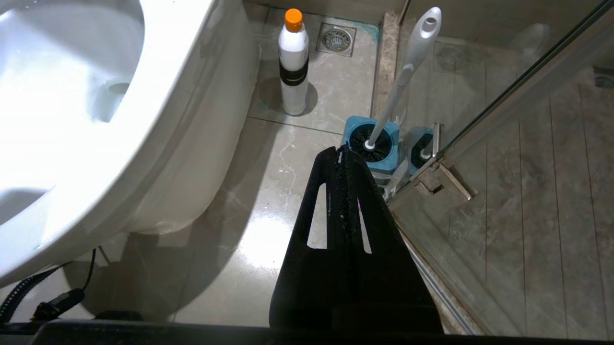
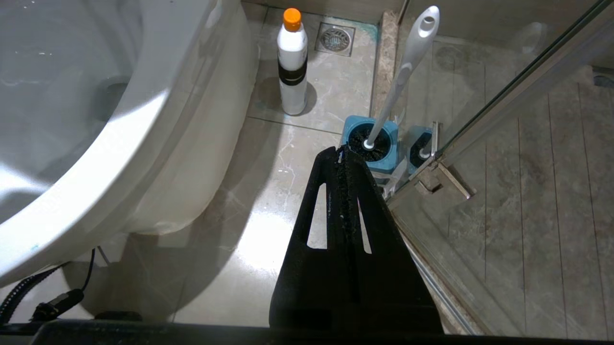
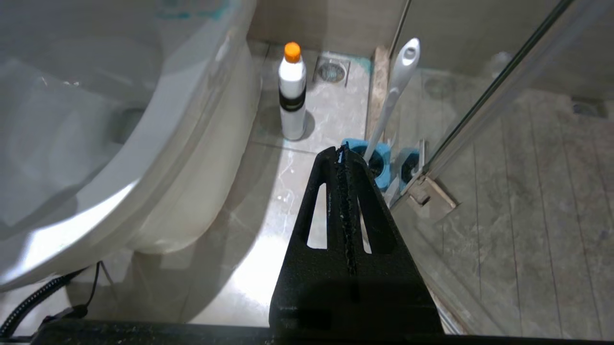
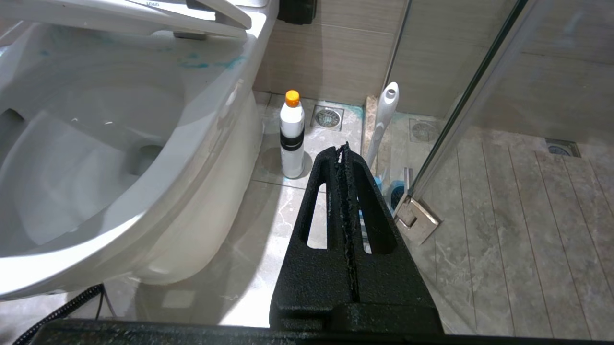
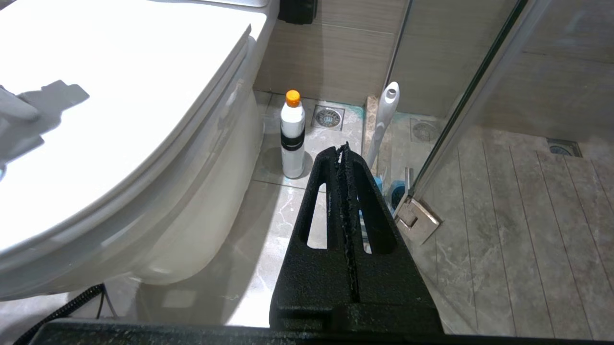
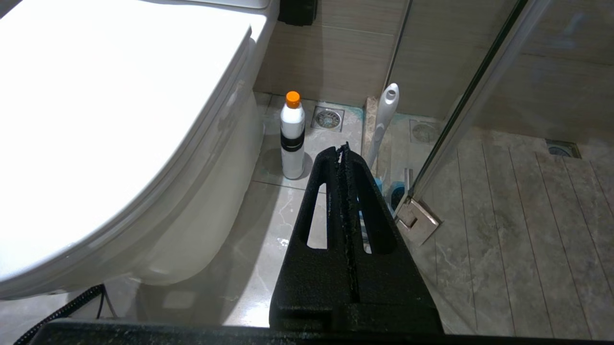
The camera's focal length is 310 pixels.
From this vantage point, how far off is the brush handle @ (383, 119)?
Its depth is about 49.3cm.
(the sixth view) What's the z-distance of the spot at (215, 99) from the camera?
Estimated at 46.0cm.
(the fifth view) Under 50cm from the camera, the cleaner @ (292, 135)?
nope
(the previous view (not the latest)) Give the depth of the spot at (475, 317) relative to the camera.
Estimated at 68.0cm.
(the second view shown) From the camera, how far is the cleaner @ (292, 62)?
It's about 59.3cm away.
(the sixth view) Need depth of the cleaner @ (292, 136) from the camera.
It's about 74.1cm away.
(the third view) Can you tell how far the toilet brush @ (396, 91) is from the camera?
Around 42.7cm.
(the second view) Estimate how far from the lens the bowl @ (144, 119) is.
Around 32.2cm.
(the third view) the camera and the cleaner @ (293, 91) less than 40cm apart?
nope
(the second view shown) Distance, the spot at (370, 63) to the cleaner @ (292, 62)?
About 32.9cm.
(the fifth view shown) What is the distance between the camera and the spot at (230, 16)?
It's 54.9cm away.
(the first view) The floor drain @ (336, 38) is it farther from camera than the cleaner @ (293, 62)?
yep
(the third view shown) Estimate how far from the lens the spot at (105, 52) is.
Close to 52.2cm.
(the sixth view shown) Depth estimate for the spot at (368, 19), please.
About 81.7cm.
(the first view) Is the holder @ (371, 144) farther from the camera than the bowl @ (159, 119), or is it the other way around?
The holder is deeper.
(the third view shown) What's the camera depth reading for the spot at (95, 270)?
67.2cm from the camera.
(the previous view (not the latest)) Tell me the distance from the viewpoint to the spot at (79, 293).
It's roughly 69.6cm from the lens.
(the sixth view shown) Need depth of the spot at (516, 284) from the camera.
73.0cm.
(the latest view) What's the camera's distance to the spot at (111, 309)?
I'd estimate 68.0cm.
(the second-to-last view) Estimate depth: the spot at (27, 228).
31.7cm, roughly.
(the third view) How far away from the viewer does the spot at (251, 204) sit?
74.7cm.
